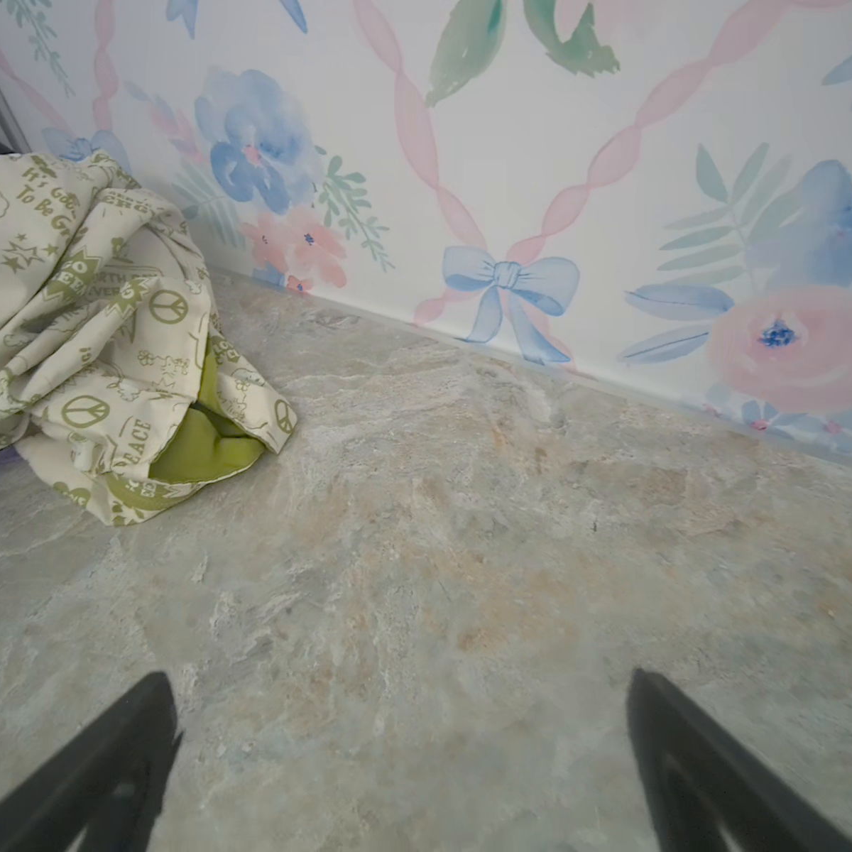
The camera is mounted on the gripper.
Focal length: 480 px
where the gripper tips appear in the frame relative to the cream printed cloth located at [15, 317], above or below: Below.
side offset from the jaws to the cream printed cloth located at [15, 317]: Left: 11.1 inches.
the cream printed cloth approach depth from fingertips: 11.4 inches.
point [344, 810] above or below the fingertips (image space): Below.
